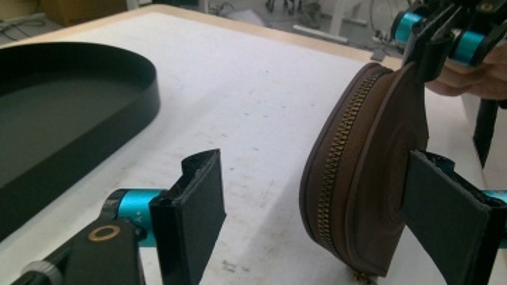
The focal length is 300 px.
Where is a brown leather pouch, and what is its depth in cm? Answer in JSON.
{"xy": [376, 129], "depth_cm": 12.7}
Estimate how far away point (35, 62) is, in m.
0.291
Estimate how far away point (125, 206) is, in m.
0.081
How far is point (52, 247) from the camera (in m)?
0.164
